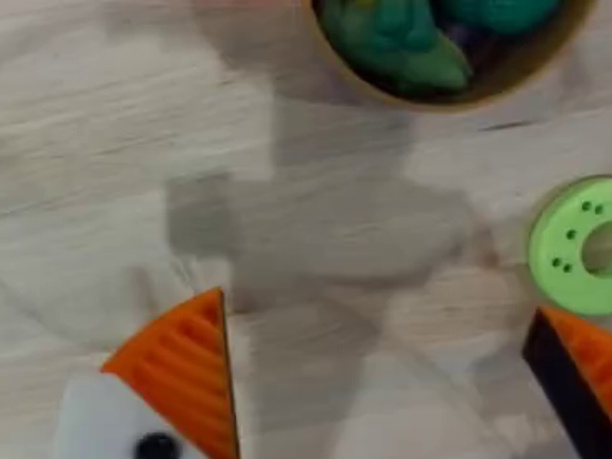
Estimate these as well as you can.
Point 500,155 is 0.0 centimeters above the table.
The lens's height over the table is 38.6 centimeters.
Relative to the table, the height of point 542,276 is 1.8 centimeters.
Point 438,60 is 6.7 centimeters above the table.
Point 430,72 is 6.8 centimeters above the table.
